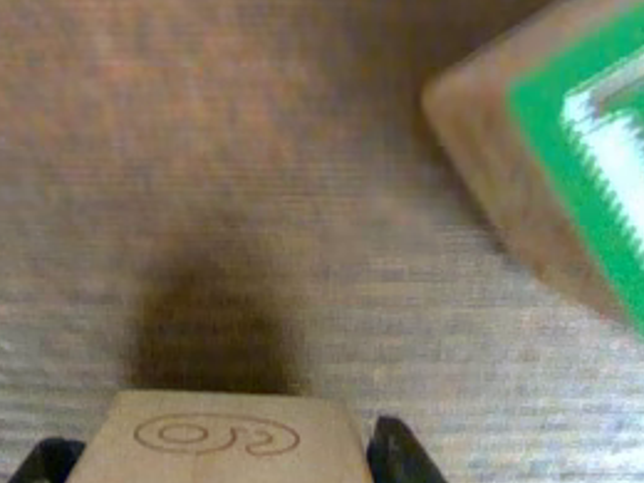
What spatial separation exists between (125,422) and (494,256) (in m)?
0.05

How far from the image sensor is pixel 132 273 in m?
0.11

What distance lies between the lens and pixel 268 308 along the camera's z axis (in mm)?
109

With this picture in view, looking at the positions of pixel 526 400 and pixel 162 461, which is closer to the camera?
pixel 162 461

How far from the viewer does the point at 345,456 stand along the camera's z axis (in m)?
0.09

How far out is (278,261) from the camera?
108 mm

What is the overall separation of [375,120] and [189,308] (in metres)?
0.04

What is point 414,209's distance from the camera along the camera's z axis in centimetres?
10.9

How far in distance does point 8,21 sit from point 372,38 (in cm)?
4.8

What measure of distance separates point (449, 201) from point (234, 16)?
37 millimetres

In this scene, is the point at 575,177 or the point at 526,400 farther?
the point at 526,400

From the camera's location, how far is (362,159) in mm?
107

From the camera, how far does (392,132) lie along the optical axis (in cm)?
10.7

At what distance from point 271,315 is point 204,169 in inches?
0.85

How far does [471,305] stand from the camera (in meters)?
0.11

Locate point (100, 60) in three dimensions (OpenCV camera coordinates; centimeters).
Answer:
(-2.9, -2.4, 10.1)

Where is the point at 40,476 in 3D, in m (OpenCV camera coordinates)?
(-0.029, 0.024, 0.080)

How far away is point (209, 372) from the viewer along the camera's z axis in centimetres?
10.9

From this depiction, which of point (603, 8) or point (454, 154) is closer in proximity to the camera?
point (603, 8)

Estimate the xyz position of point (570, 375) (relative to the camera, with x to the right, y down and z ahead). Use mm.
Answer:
(33, 18, 115)
